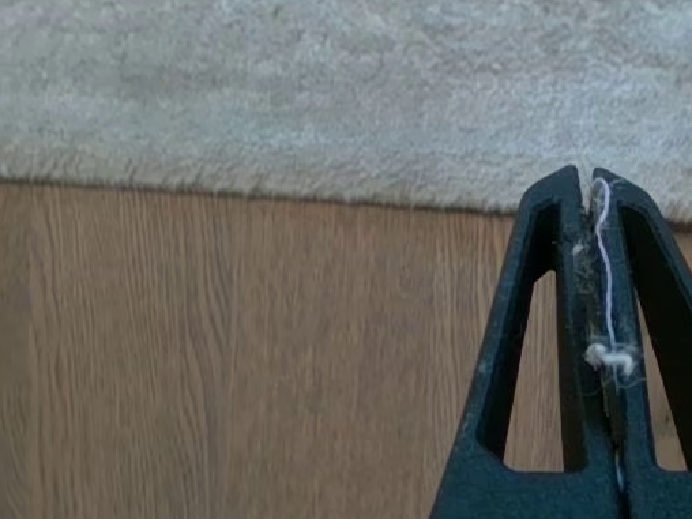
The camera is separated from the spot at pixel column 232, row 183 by fifty-seven centimetres.
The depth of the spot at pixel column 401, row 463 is fifty-seven centimetres.
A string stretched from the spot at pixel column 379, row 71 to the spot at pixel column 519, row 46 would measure nine centimetres.
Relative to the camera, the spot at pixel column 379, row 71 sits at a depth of fifty-four centimetres.
